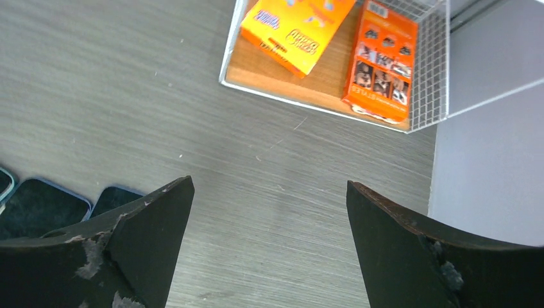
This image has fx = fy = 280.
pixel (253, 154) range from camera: 36 centimetres.
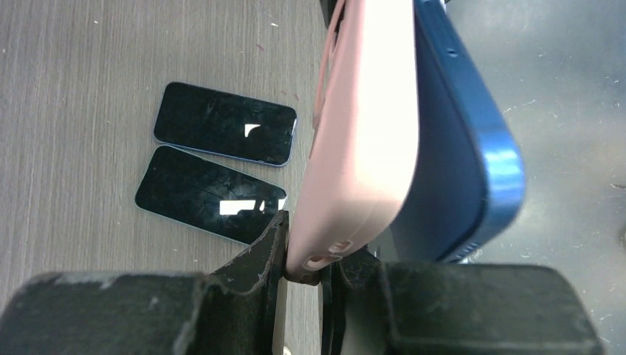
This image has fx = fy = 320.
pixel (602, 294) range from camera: 41 centimetres.
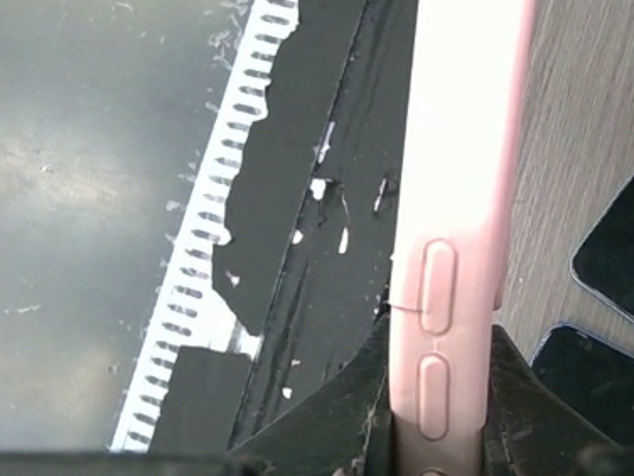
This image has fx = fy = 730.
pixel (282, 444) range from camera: 9 centimetres.
